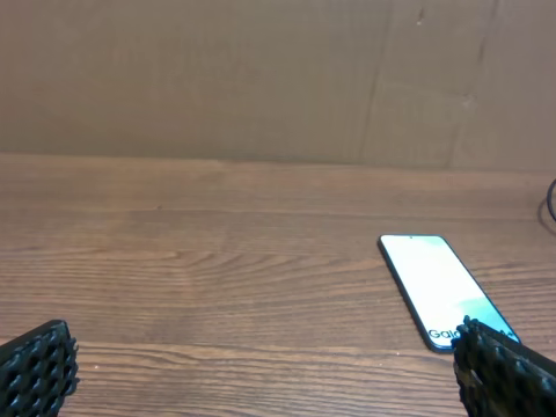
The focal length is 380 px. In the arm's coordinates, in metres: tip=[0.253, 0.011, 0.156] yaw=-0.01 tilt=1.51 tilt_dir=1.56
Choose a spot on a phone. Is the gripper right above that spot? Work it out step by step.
Phone: pixel (441, 291)
Where the gripper would land: below the image
Error right in the image: about 0.183 m
Error up in the image: about 0.202 m
Image right, in the arm's axes = (cos(yaw), sin(yaw)) = (cos(-0.01), sin(-0.01)) = (1.000, -0.010)
Image up, in the arm's axes = (-sin(yaw), cos(yaw)) = (0.010, 1.000)
Move = error right * image right + error up * image up = 0.183 * (1.000, -0.010) + 0.202 * (0.010, 1.000) = (0.185, 0.200) m
New position = tip + move = (0.253, 0.011) + (0.185, 0.200) = (0.438, 0.211) m
Distance to move = sqrt(0.185^2 + 0.200^2) = 0.272 m
Lined up (within 0.02 m)? 0.272 >= 0.02, so no
